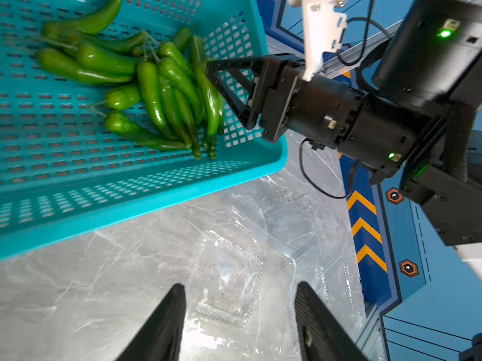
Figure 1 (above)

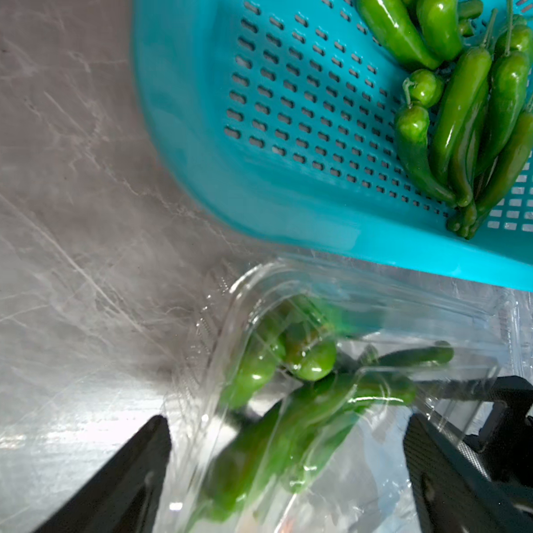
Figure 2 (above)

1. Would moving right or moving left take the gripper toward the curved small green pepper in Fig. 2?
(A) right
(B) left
(A)
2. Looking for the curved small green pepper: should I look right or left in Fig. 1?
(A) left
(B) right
(A)
